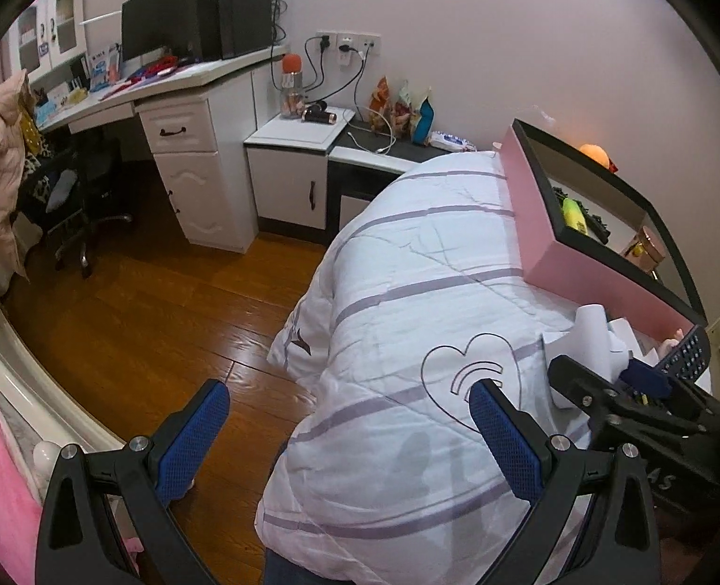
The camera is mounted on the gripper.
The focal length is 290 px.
- pixel <543, 478> depth (from camera): 5.5 centimetres
- pixel <290, 403> depth (from camera): 81.2 centimetres
- pixel <359, 57> depth (from camera): 83.0 centimetres
- pixel <589, 270> depth (from camera): 16.9 centimetres
- pixel <373, 446> depth (from camera): 12.8 centimetres
- pixel <122, 181> depth (from camera): 138.5 centimetres
- range pixel <359, 57> to pixel <589, 270>: 110.4 centimetres
